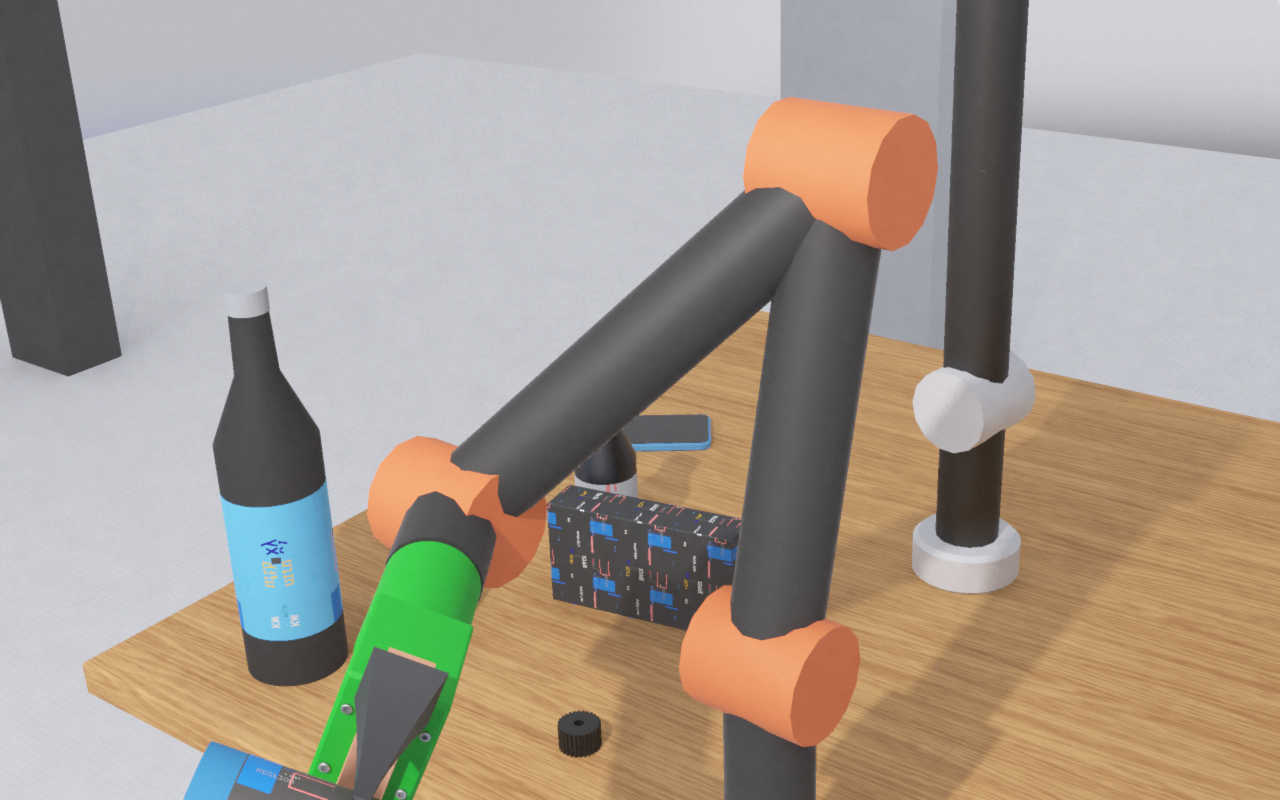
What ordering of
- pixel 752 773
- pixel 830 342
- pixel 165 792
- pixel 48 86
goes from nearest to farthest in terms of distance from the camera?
pixel 830 342
pixel 752 773
pixel 165 792
pixel 48 86

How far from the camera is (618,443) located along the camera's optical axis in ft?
4.120

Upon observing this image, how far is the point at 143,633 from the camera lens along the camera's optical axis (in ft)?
4.045

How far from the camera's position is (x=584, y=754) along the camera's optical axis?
3.493 feet

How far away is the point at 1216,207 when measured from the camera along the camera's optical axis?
471.9 cm

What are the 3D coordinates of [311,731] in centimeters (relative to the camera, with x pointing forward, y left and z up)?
(110.4, 23.3, -23.5)

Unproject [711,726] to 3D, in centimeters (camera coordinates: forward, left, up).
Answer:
(109.3, -5.0, -22.9)

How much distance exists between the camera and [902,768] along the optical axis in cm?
104.2

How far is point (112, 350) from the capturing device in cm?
387.0

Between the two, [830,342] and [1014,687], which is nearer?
[830,342]

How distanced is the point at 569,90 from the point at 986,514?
18.049ft

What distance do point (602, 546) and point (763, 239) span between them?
0.498 meters

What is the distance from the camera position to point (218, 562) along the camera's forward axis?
9.555 feet

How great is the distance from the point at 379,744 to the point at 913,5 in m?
2.445

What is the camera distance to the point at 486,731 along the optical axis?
1097 mm

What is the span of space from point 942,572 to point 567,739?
0.353 meters
